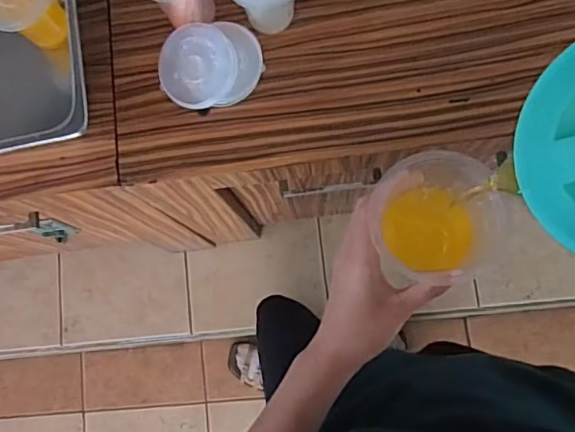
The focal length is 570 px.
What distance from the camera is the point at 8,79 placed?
2.223 feet

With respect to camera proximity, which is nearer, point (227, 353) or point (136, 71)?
point (136, 71)

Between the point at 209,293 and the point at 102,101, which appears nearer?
the point at 102,101

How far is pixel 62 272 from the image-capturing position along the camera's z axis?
1.23 metres

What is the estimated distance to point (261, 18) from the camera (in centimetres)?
64.8

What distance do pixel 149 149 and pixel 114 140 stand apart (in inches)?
1.76

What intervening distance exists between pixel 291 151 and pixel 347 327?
1.027ft

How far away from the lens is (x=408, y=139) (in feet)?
2.20

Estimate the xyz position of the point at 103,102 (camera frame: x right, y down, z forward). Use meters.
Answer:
(-0.227, -0.139, 0.684)

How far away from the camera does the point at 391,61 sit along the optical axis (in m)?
0.68

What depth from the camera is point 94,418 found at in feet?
4.17

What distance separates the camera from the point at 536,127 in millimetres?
303

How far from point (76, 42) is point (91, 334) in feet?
2.52

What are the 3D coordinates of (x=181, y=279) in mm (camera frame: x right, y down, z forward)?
(-231, 136, 1218)

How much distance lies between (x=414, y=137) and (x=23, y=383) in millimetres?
1106

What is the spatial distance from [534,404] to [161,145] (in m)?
0.47

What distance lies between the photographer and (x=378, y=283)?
0.40 metres

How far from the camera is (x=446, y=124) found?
661mm

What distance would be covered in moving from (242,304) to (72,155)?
2.062ft

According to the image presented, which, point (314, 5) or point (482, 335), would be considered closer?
point (314, 5)

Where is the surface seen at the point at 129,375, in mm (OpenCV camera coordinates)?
(-366, 368, 1290)
